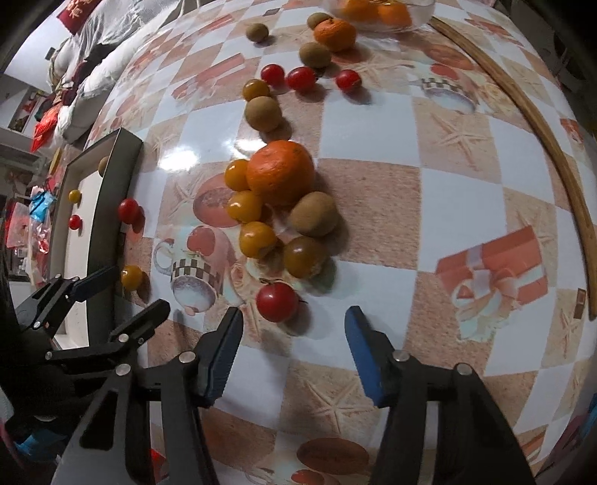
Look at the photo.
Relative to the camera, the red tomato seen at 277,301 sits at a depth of 117 mm.
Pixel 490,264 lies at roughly 102 mm from the camera.
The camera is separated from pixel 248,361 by 139 mm.
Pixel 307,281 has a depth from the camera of 134 mm.
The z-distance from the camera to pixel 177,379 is 64 mm.
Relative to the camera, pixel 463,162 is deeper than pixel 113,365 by 21 mm.
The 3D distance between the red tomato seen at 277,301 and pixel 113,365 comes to 106 mm.
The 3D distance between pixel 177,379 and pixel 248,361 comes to 81 mm.
